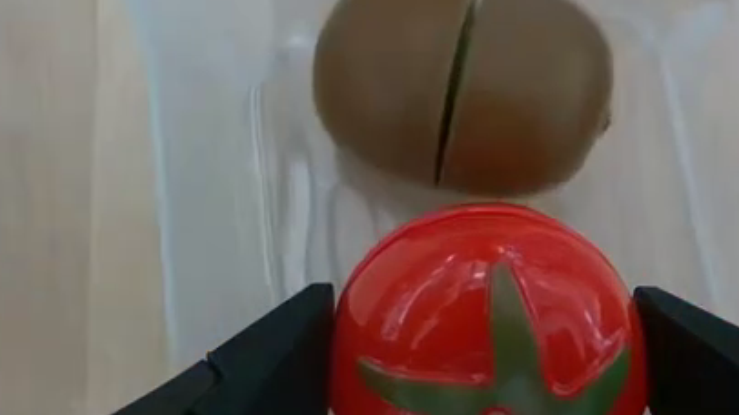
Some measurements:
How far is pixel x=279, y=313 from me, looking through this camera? 9.5 cm
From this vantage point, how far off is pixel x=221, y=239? 16.0 cm
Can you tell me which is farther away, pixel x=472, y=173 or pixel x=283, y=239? pixel x=283, y=239
